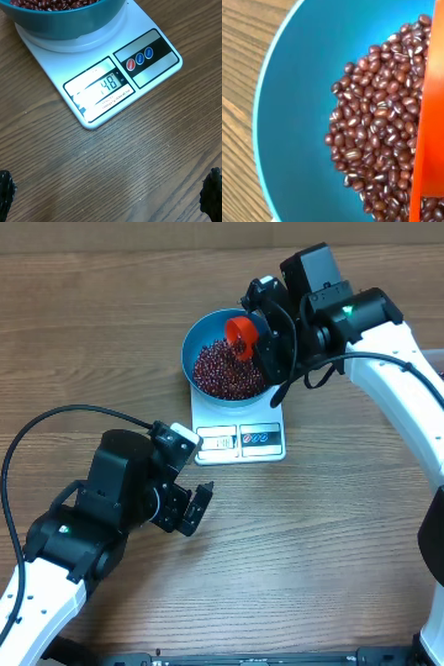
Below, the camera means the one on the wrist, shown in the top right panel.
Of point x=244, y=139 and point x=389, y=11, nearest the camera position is point x=389, y=11.
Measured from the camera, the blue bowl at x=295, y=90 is 19.3 cm away.
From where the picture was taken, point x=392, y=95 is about 19.6 cm away.
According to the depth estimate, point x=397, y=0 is 19.4 cm from the camera.
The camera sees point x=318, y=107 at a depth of 20.7 cm.
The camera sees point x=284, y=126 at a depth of 18.9 cm.
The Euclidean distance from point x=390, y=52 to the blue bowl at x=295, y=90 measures 5.8 cm.
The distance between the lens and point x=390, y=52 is 20.6 cm.
